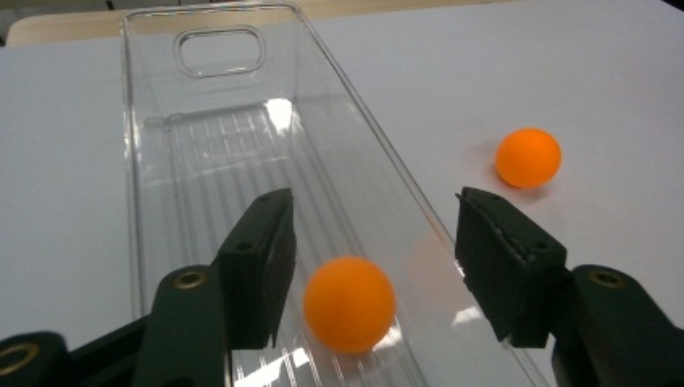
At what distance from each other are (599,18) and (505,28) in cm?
15.4

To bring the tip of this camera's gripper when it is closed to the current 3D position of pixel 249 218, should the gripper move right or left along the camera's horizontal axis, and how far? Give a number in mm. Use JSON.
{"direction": "left", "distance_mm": 32}

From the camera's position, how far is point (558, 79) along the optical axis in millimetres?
340

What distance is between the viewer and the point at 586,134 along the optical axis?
0.955 ft

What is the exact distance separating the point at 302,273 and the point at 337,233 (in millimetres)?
32

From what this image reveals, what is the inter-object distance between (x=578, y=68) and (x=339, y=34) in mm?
249

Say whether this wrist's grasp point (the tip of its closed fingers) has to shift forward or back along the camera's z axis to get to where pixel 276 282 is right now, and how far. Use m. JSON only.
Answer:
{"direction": "back", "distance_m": 0.031}

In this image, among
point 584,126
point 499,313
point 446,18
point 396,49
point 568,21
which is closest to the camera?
point 499,313

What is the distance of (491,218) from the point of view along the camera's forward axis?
0.272 ft

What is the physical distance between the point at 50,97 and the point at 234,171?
148mm

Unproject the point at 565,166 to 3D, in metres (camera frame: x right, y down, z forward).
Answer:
(0.169, -0.020, 0.264)

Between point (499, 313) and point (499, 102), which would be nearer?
point (499, 313)

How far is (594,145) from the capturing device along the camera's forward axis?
0.28m

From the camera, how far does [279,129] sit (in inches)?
9.88

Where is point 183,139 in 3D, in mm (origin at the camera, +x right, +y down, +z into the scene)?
(-107, -36, 234)

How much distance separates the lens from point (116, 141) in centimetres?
22.8

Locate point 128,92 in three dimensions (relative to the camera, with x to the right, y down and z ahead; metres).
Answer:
(-0.094, -0.044, 0.152)

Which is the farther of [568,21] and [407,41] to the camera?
[568,21]

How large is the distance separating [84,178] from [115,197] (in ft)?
0.09

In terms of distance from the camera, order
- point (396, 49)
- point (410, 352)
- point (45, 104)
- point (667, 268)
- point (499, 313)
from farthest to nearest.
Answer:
point (396, 49), point (45, 104), point (667, 268), point (410, 352), point (499, 313)

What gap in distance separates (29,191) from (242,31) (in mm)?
157

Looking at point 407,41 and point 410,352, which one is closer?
point 410,352

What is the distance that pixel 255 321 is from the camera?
0.07m

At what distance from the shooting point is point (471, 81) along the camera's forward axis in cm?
31.9

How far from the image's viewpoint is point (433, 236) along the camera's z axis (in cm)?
21.1

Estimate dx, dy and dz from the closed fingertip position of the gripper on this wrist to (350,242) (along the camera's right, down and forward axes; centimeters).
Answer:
(-0.5, 2.1, 8.8)

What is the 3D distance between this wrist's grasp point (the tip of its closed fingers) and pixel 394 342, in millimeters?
88
